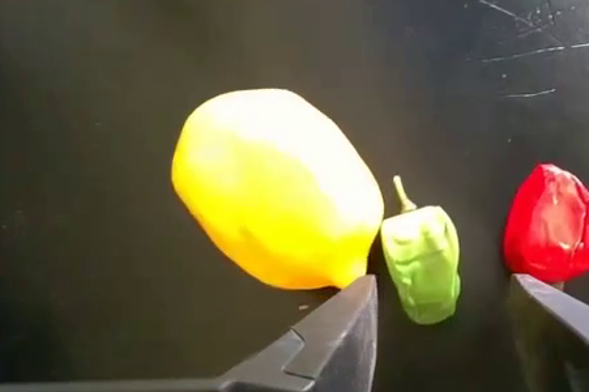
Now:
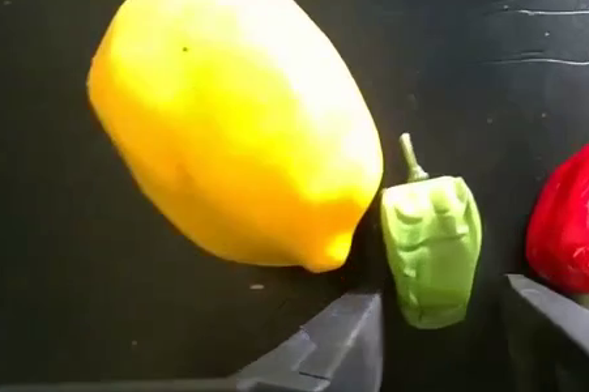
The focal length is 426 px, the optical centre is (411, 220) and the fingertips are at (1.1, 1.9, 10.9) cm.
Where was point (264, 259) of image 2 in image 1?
[306, 284]
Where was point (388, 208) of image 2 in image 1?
[386, 235]
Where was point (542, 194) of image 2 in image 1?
[512, 207]
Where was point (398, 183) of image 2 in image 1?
[393, 215]
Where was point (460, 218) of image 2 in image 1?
[440, 237]
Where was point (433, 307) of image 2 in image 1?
[427, 306]
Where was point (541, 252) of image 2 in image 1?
[513, 254]
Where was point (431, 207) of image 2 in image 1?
[418, 230]
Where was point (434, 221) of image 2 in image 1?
[421, 241]
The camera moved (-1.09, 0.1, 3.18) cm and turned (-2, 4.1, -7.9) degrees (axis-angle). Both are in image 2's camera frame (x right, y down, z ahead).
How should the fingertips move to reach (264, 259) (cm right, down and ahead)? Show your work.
Same point in image 1: (306, 284)
Lens distortion: small
With the camera's turn undone = (306, 284) rotated by (2, -4.1, 7.9) degrees = (267, 253)
Shift in y = 253 − 259 = -6 px, too small to triangulate
Estimated depth ≈ 9.2 cm
Right of the camera = (x − centre x) × depth / focal length = (264 − 411) × 9.2 / 426 = -3.2 cm
Down from the camera = (y − centre y) × depth / focal length = (259 − 220) × 9.2 / 426 = 0.8 cm
From the fingertips = (right, down, depth) − fingertips = (-3.2, 0.8, 9.2) − (1.1, 1.9, 10.9) = (-4.3, -1.1, -1.7) cm
If I closed now, would that point be between the fingertips? maybe
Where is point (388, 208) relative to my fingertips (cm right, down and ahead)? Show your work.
Same point in image 1: (386, 235)
Lens distortion: small
With the camera's turn undone = (386, 235) rotated by (2, -4.1, 7.9) degrees = (355, 215)
Shift in x = 355 − 388 = -33 px
Pixels from centre = 355 − 411 = -56 px
Depth = (focal length × move right − pixels from centre × move ahead) / shift = (426 × (-1.09) − (-56) × 3.18) / (-33) = (-464.34 − (-178.08)) / (-33) = -286.26 / (-33) = 8.7 cm
Right of the camera = (x − centre x) × depth / focal length = (388 − 411) × 8.7 / 426 = -0.5 cm
Down from the camera = (y − centre y) × depth / focal length = (208 − 220) × 8.7 / 426 = -0.2 cm
From the fingertips = (right, down, depth) − fingertips = (-0.5, -0.2, 8.7) − (1.1, 1.9, 10.9) = (-1.6, -2.1, -2.2) cm
If I closed now, would that point be between the fingertips? no
